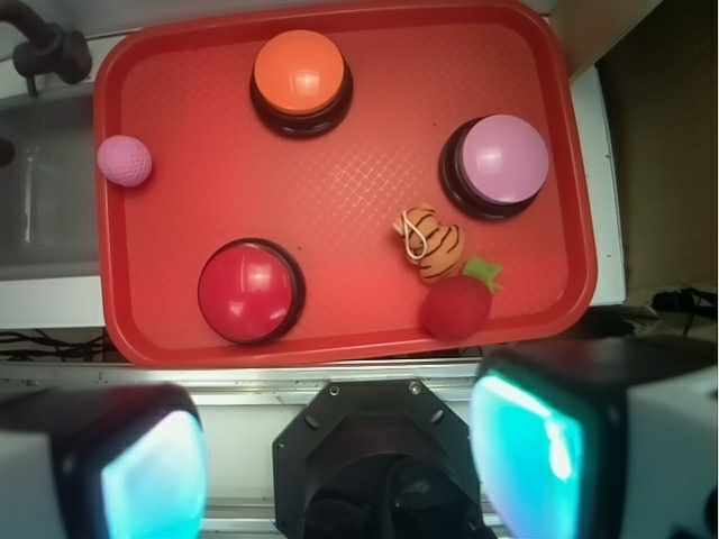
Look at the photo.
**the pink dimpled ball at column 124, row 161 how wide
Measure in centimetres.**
4.2 cm.

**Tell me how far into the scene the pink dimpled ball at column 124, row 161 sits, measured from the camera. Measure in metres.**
0.285 m.

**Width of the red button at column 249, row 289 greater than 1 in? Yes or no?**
Yes.

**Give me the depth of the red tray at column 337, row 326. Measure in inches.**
12.1 in.

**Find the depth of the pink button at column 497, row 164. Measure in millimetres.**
282 mm.

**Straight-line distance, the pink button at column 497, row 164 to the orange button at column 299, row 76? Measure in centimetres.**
16.8 cm.

